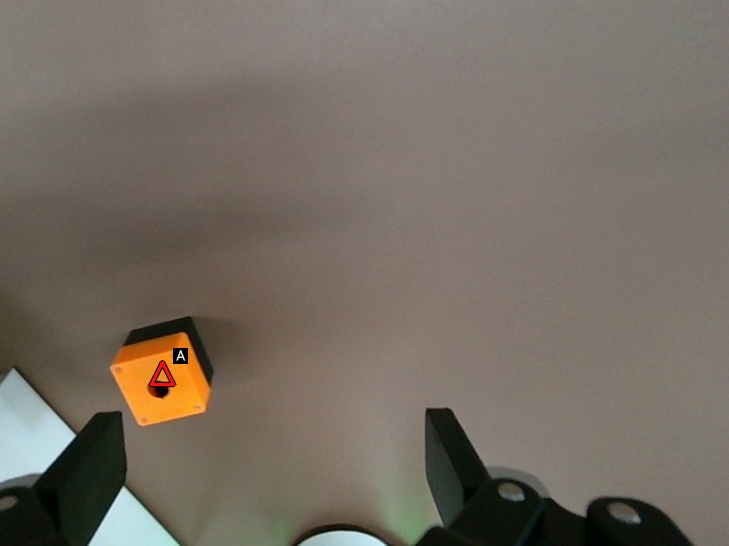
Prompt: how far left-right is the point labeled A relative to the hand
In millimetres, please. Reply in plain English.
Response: Best guess: 129 mm to the left.

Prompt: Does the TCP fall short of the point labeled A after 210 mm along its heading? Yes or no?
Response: Yes

